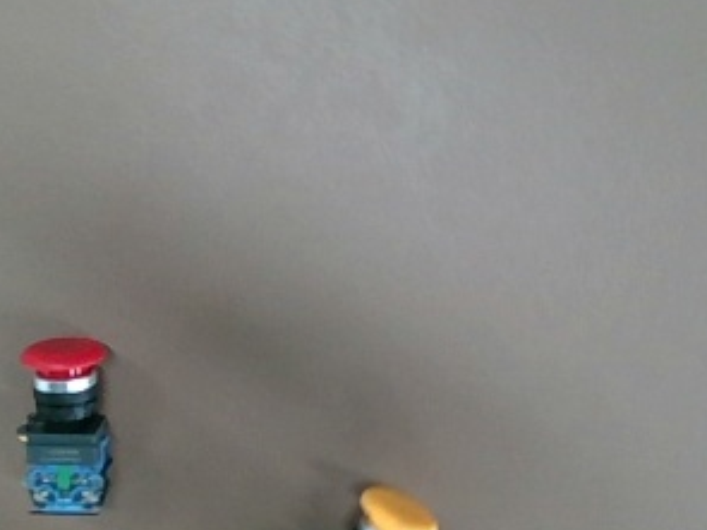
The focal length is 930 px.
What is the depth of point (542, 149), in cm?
42.7
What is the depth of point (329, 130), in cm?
42.8
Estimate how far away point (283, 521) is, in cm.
45.4
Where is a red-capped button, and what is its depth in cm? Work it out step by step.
Position in the image: (58, 360)
Opposite edges: (22, 359), (104, 359)
Size in the image = 104 - 22 = 82 px
Real size ~ 3.6 cm
Distance from the camera = focal length * real size / size in the image = 930 * 3.6 / 82 = 40.8 cm
